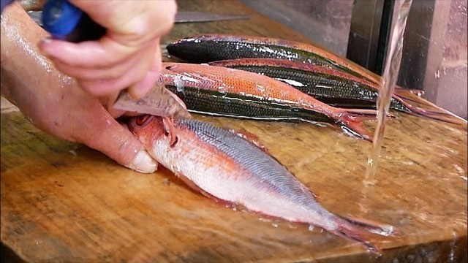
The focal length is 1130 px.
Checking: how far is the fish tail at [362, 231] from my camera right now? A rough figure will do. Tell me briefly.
Close to 861 millimetres.
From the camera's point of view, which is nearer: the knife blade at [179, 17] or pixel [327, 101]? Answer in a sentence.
That would be pixel [327, 101].
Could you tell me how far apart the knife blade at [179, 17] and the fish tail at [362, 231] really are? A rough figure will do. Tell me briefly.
Roughly 540 millimetres in a straight line.
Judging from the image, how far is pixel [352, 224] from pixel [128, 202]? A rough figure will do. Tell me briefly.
About 176 millimetres, straight-line.
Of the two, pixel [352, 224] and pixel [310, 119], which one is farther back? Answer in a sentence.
Pixel [310, 119] is further away.
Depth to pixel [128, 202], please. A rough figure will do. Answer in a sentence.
It's roughly 886 millimetres from the lens.
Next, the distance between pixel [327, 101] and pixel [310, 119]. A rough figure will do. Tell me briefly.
About 40 millimetres apart.
